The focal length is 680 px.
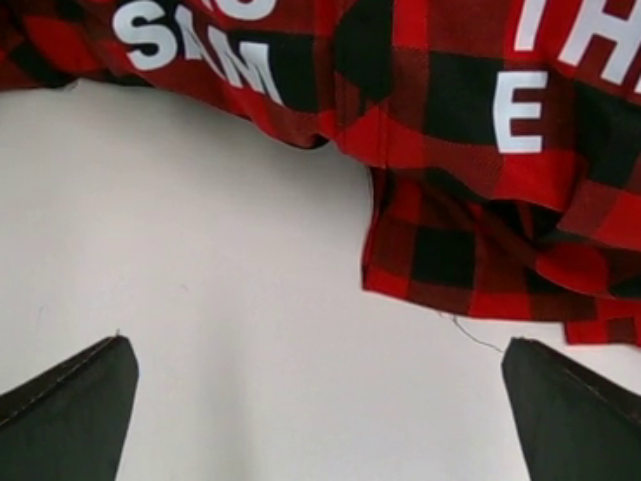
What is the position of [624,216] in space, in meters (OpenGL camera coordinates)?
(0.137, 0.011, -0.303)

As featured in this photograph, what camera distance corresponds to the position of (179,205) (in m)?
0.401

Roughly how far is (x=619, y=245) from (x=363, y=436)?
0.160 meters

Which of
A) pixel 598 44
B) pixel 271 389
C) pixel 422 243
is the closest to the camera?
pixel 598 44

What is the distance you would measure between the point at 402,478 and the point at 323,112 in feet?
0.622

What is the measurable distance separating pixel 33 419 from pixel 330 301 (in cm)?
29.2

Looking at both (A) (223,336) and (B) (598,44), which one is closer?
(B) (598,44)

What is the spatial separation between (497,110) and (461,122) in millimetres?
17

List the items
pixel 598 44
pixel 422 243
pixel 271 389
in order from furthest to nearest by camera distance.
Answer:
pixel 422 243
pixel 271 389
pixel 598 44

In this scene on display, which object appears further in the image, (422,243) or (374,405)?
(422,243)

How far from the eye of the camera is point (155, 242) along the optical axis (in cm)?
38.8

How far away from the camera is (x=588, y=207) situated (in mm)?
306

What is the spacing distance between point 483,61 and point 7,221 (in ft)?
0.882

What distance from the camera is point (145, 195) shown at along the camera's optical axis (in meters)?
0.401

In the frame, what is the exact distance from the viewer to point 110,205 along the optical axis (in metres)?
0.394

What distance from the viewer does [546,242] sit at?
0.366m

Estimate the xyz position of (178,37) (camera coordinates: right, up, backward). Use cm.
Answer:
(-6.8, 9.8, -33.1)

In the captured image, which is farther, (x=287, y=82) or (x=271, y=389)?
(x=271, y=389)

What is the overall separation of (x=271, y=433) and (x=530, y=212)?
181 mm

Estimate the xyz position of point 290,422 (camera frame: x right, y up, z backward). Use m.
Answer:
(-0.015, -0.096, -0.351)

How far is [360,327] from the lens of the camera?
38.1 cm

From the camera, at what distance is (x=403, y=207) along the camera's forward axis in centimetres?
41.8

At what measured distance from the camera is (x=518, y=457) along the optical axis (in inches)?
14.15
